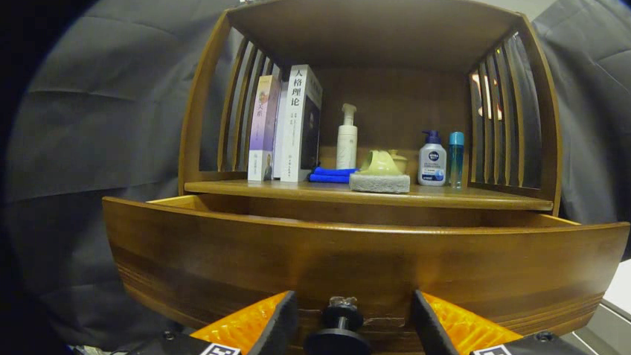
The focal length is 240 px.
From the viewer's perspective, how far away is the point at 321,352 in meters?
0.102

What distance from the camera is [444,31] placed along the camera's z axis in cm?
36.3

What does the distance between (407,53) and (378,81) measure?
127 mm

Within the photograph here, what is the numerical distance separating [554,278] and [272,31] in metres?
0.640

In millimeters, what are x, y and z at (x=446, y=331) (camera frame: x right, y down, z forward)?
(57, 81, 78)

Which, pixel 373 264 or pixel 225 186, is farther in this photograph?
pixel 225 186

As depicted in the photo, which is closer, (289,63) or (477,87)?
(477,87)

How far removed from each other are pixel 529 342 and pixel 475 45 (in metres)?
0.597

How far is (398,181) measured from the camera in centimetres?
27.1

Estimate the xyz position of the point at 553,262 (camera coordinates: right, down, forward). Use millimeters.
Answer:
(172, 69, 104)

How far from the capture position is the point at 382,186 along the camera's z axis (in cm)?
27.2

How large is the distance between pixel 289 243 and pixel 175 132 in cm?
91.6

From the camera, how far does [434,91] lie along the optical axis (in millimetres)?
567

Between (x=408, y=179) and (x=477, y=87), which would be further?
(x=477, y=87)

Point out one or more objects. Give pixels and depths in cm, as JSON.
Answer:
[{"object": "blue folded cloth", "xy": [332, 173], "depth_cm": 46.1}, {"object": "wooden cabinet", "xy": [196, 100], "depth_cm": 34.2}, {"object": "white pump bottle", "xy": [347, 138], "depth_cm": 51.6}, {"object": "countertop", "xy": [475, 198], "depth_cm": 24.1}, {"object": "white-and-blue pump bottle", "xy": [432, 158], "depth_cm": 47.3}, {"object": "grey sponge block", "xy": [379, 182], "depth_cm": 27.2}]

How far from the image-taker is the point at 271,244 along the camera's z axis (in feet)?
0.481

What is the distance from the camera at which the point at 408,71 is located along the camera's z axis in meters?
0.586

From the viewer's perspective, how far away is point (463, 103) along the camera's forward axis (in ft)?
1.789
